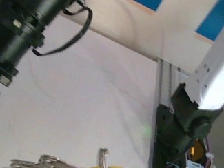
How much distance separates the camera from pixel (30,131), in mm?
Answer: Maybe 466 mm.
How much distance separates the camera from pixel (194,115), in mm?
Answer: Maybe 482 mm.
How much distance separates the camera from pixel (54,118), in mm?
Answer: Maybe 508 mm.
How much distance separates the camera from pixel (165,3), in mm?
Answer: Maybe 731 mm.
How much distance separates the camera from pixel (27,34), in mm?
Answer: Maybe 264 mm.
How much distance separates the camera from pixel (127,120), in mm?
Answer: Maybe 585 mm.
